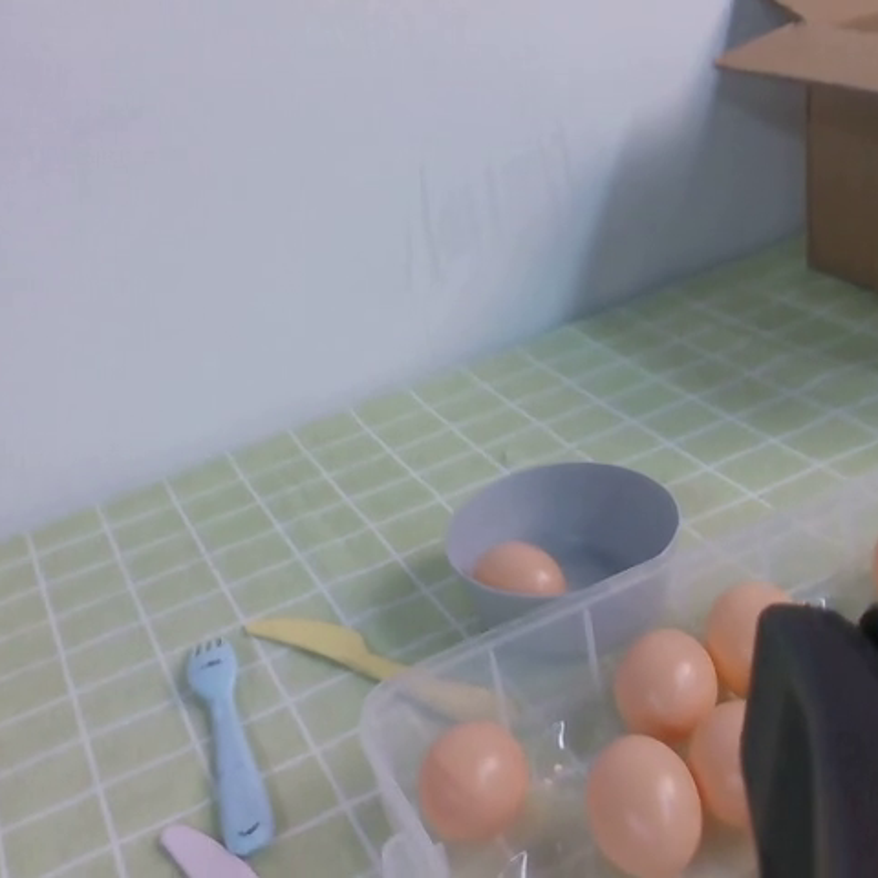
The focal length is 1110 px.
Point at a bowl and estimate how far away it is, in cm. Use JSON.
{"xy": [602, 520], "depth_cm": 61.1}
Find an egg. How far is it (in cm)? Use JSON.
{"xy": [644, 809], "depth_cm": 40.4}
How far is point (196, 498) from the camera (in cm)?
75.8
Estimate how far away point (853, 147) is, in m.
0.782
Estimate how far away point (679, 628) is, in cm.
50.1
